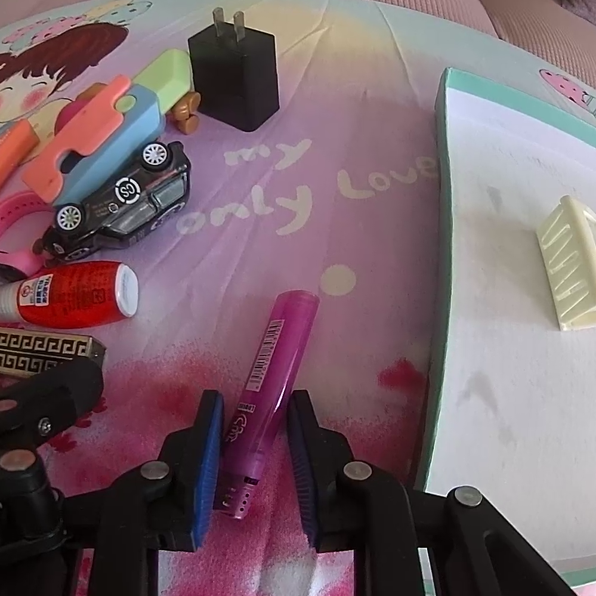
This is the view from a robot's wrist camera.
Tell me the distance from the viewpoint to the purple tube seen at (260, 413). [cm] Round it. 11 centimeters.
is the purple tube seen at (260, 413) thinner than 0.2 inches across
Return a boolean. False
